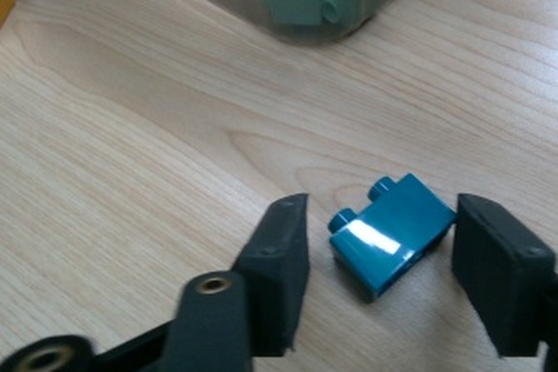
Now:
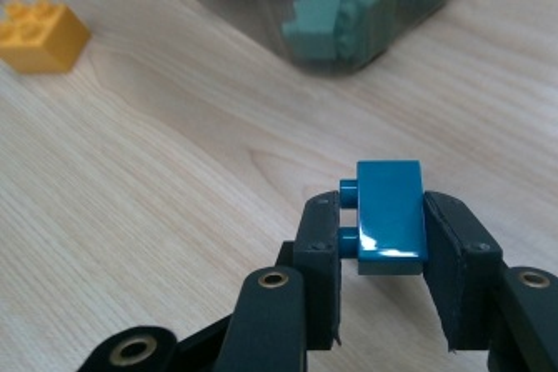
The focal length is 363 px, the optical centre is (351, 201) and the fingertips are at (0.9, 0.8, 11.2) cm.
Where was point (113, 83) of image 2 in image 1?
[48, 58]
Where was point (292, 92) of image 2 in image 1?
[271, 64]
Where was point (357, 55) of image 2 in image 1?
[344, 21]
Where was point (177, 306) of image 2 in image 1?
[153, 321]
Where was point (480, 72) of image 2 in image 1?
[479, 37]
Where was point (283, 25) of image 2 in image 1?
out of view
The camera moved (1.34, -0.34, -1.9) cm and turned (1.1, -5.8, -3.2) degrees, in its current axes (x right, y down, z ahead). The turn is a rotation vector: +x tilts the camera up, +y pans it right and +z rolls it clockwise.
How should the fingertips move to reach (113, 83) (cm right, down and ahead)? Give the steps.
In image 1: (48, 58)
Lens distortion: small
Corrected for the turn = (48, 58) rotated by (-1.1, 5.8, 3.2) degrees = (115, 62)
Shift in y = 62 − 83 = -21 px
Pixels from centre = 62 − 201 = -139 px
Depth = (focal length × move down − pixels from centre × move ahead) / shift = (363 × (-0.34) − (-139) × (-1.9)) / (-21) = (-123.42 − 264.1) / (-21) = -387.52 / (-21) = 18.5 cm
Right of the camera = (x − centre x) × depth / focal length = (113 − 351) × 18.5 / 363 = -12.1 cm
Down from the camera = (y − centre y) × depth / focal length = (83 − 201) × 18.5 / 363 = -6.0 cm
Offset = (right, down, depth) − fingertips = (-12.1, -6.0, 18.5) − (0.9, 0.8, 11.2) = (-13.0, -6.8, 7.3) cm
If I closed now, would that point be between the fingertips? no
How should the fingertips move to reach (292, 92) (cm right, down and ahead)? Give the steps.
In image 1: (271, 64)
Lens distortion: small
Corrected for the turn = (271, 64) rotated by (-1.1, 5.8, 3.2) degrees = (317, 71)
Shift in x = 317 − 292 = 25 px
Pixels from centre = 317 − 351 = -34 px
Depth = (focal length × move right − pixels from centre × move ahead) / shift = (363 × 1.34 − (-34) × (-1.9)) / 25 = (486.42 − 64.6) / 25 = 421.82 / 25 = 16.9 cm
Right of the camera = (x − centre x) × depth / focal length = (292 − 351) × 16.9 / 363 = -2.7 cm
Down from the camera = (y − centre y) × depth / focal length = (92 − 201) × 16.9 / 363 = -5.1 cm
Offset = (right, down, depth) − fingertips = (-2.7, -5.1, 16.9) − (0.9, 0.8, 11.2) = (-3.6, -5.9, 5.7) cm
If I closed now, would that point be between the fingertips? no
